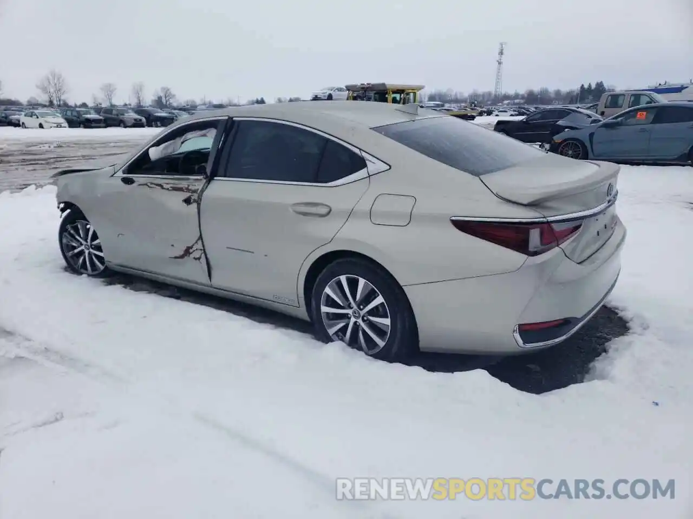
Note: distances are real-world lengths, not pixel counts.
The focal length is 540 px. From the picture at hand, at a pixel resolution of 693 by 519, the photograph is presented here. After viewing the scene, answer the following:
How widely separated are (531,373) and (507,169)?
126 cm

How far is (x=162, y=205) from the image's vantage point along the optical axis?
4176 millimetres

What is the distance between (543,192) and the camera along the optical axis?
9.10 ft

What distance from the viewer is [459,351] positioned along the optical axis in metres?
3.09

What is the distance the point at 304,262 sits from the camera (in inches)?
135

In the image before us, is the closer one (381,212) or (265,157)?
(381,212)

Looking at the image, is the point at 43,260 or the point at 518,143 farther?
the point at 43,260

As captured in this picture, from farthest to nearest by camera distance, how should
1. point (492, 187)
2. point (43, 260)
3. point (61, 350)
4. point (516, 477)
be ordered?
point (43, 260) → point (61, 350) → point (492, 187) → point (516, 477)

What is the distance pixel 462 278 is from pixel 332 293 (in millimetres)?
874

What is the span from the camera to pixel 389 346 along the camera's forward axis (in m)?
3.21

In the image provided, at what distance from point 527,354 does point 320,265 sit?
1362 millimetres

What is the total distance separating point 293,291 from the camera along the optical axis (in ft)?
11.7

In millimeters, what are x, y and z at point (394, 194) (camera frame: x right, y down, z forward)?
(277, -370, 3070)

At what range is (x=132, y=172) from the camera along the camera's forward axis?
4480 mm

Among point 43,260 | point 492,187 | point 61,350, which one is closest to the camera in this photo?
point 492,187

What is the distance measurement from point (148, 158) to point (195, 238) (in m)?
0.96

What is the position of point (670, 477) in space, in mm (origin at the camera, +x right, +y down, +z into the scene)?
(1415, 951, 2342)

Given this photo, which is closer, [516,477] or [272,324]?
[516,477]

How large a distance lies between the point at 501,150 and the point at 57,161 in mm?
15668

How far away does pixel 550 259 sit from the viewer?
275 centimetres

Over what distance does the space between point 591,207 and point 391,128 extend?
1.30 meters

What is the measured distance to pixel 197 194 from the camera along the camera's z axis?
395 cm

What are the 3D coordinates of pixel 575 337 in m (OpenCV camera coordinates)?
(1.60, 0.55, 3.75)
